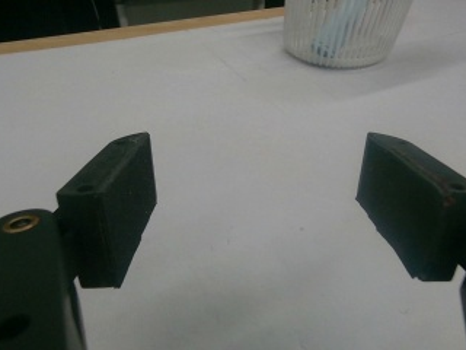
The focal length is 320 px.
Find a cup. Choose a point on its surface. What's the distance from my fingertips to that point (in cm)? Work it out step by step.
Where the fingertips would meet: pixel (257, 161), depth ≈ 10.8 cm
Cup: pixel (340, 32), depth ≈ 30.6 cm
Forward = object depth - fingertip depth = 30.6 - 10.8 = 19.8 cm
Right of the fingertips ≈ 8.9 cm
Down from the fingertips ≈ -13.4 cm
Straight-line distance = √(forward² + right² + down²) = √(19.8² + 8.9² + (-13.4)²) = 25.5 cm
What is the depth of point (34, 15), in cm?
130.6
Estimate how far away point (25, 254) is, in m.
0.06
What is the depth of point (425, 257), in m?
0.08
